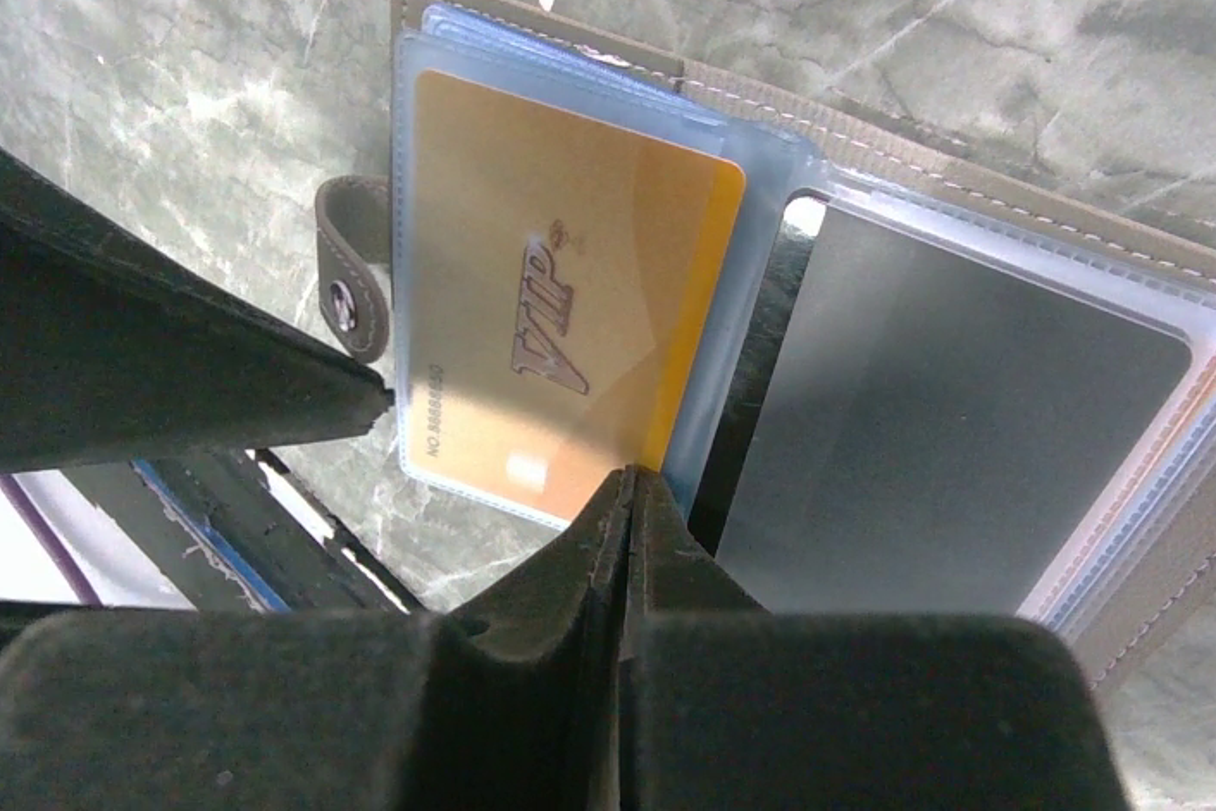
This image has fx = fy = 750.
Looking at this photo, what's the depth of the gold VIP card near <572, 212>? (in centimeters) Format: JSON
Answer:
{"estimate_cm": 12.3}
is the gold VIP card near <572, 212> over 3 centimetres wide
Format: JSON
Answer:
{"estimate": true}
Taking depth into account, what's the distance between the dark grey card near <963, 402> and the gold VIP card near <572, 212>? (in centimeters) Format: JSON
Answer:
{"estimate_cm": 6.8}
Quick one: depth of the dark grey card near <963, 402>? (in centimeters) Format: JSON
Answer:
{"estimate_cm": 10.7}
